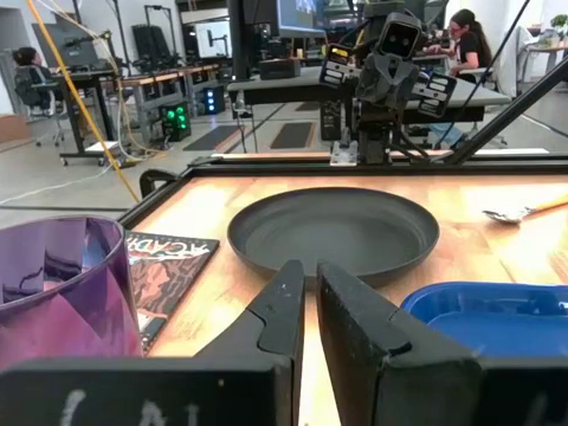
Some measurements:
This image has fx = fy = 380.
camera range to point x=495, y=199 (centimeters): 59.6
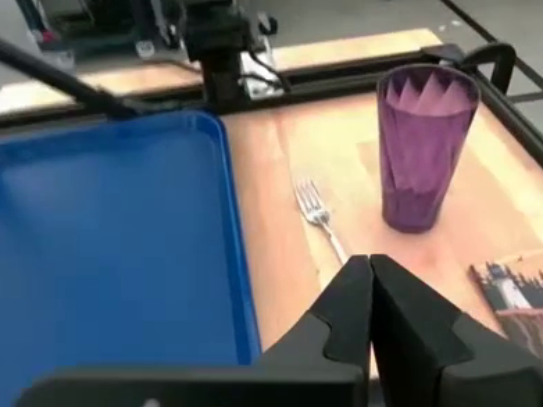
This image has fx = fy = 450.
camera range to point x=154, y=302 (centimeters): 43.3
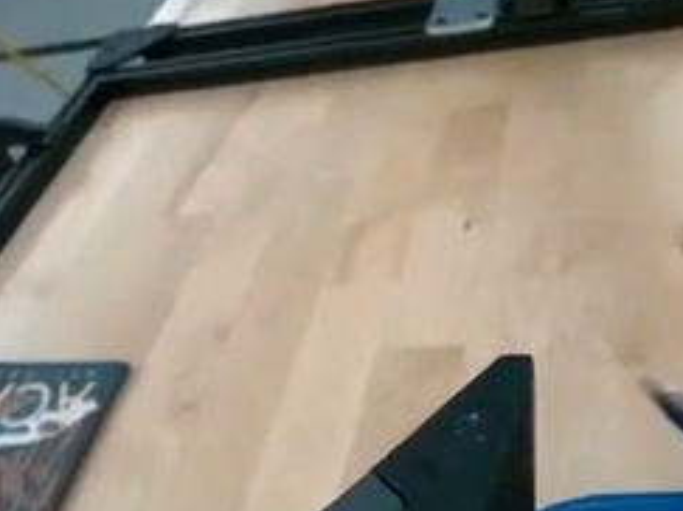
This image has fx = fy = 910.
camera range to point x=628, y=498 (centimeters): 35.5
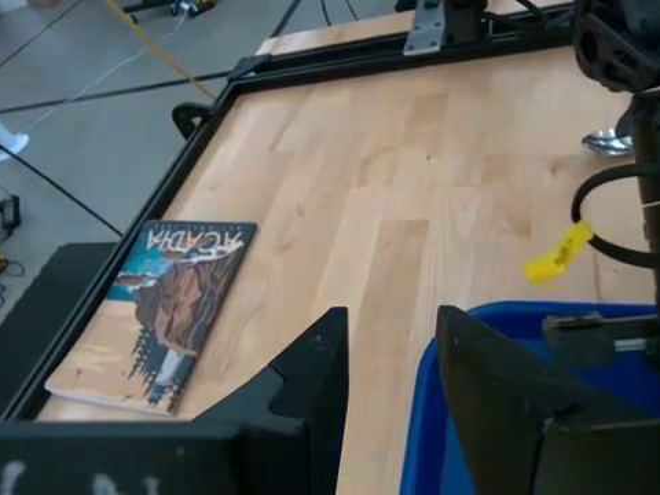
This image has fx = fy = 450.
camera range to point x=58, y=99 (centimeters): 366.3
